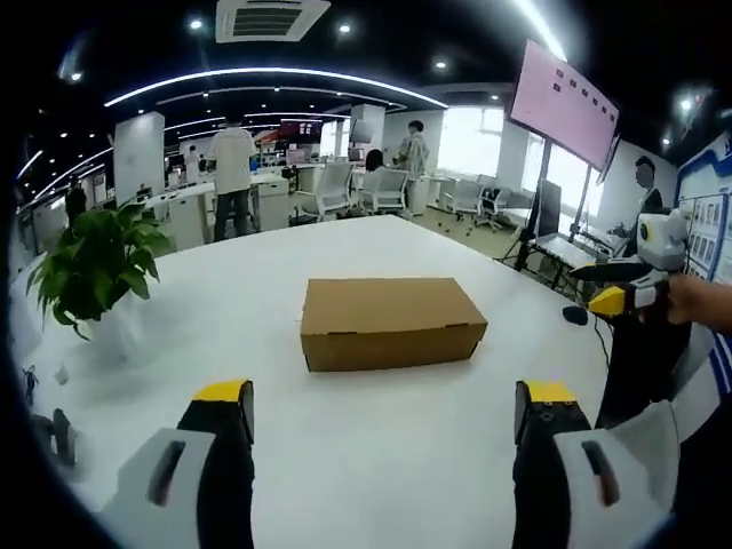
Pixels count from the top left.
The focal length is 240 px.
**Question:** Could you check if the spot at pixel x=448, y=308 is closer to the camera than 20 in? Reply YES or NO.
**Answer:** YES

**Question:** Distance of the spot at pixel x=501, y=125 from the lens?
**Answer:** 149.7 in

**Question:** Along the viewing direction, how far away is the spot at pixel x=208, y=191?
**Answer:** 87.0 in

